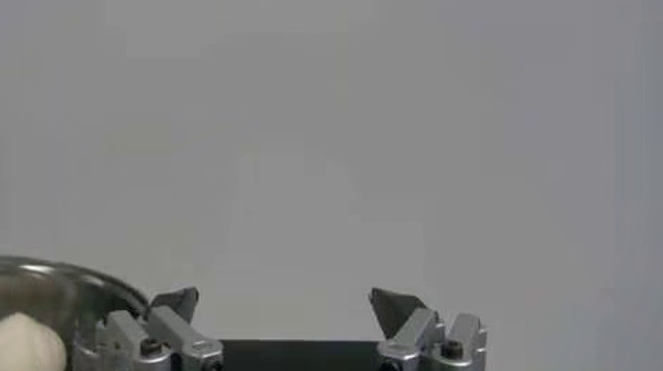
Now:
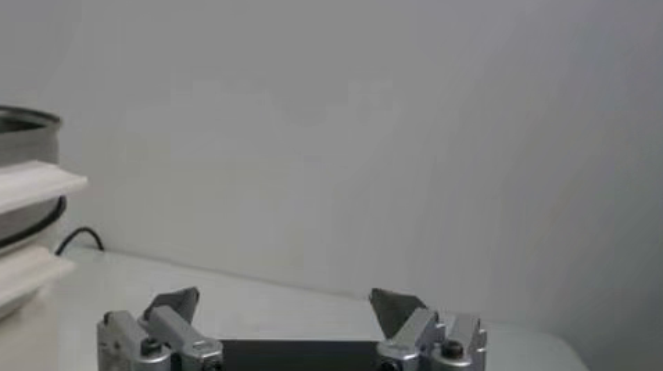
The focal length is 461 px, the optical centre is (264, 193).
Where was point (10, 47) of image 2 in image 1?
[150, 188]
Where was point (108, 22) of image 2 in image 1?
[249, 177]
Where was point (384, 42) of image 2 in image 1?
[604, 251]
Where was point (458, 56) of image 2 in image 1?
out of view
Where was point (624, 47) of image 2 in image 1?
out of view
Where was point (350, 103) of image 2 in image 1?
[544, 322]
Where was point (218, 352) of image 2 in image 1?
on the gripper
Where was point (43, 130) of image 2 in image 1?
out of view
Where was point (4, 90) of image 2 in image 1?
[138, 228]
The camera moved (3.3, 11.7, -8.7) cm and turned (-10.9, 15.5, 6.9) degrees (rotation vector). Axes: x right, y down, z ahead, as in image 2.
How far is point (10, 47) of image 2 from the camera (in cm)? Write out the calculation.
Match in image 1: (150, 188)
Lens distortion: small
With the camera's turn undone = (150, 188) rotated by (10.9, -15.5, -6.9) degrees = (-5, 117)
Disparity in y = 117 - 47 = 70 px
Pixels from centre = 117 - 193 = -76 px
Depth = (focal length * move down - pixels from centre * move ahead) / disparity = (461 * 11.7 - (-76) * (-8.7)) / 70 = (5393.7 - 661.2) / 70 = 4732.5 / 70 = 67.6 cm
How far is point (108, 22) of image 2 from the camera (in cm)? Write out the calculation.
Match in image 1: (249, 177)
Lens distortion: small
With the camera's turn undone = (249, 177) rotated by (10.9, -15.5, -6.9) degrees = (110, 94)
Disparity in y = 94 - 22 = 72 px
Pixels from centre = 94 - 193 = -99 px
Depth = (focal length * move down - pixels from centre * move ahead) / disparity = (461 * 11.7 - (-99) * (-8.7)) / 72 = (5393.7 - 861.3) / 72 = 4532.4 / 72 = 62.9 cm
